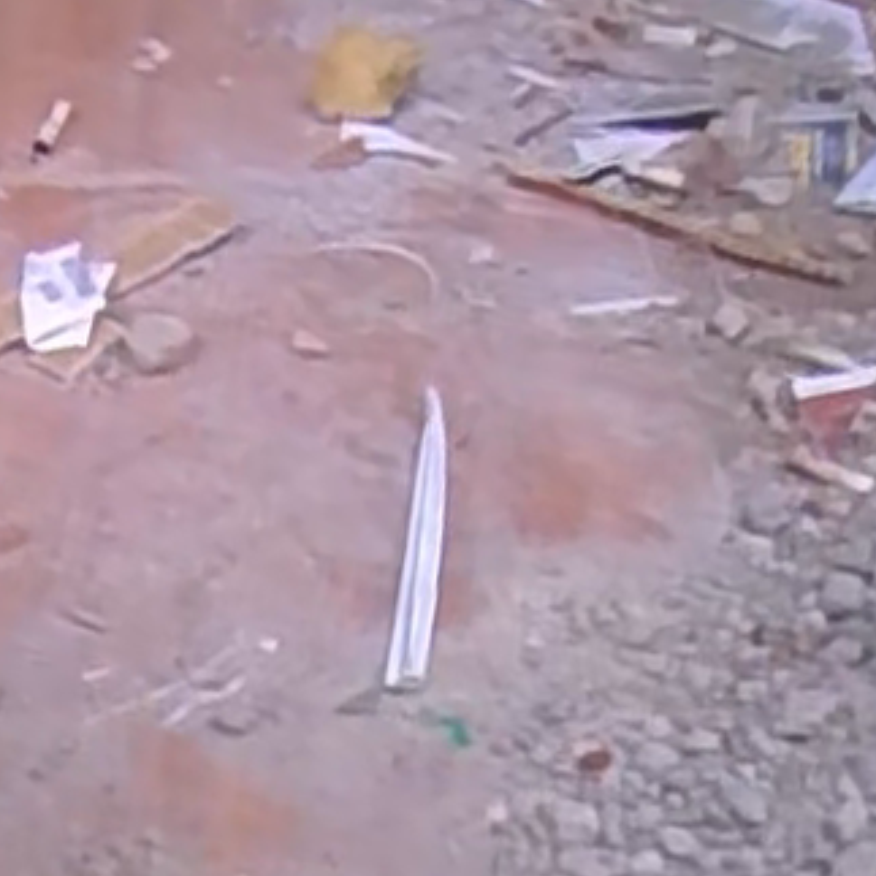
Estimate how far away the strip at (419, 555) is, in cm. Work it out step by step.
Edge pixels: (440, 394), (399, 690)
Actual size ≈ 10.2 cm
Apparent size = √((440 − 399)² + (690 − 394)²) = 299 px
Focal length ≈ 1810 px
Distance from the camera = focal length × actual size / apparent size = 1810 × 10.2 / 299 = 61.7 cm
